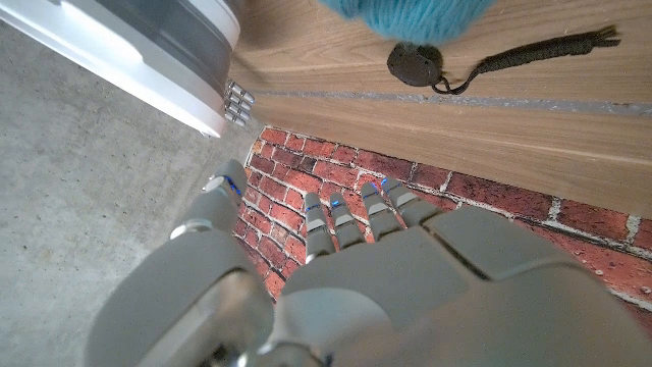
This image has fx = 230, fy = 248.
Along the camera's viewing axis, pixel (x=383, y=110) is 0.463 m out.
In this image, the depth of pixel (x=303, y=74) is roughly 0.495 m.
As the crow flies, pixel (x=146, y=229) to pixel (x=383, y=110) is 0.979 m.
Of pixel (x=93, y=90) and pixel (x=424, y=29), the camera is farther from pixel (x=93, y=90).
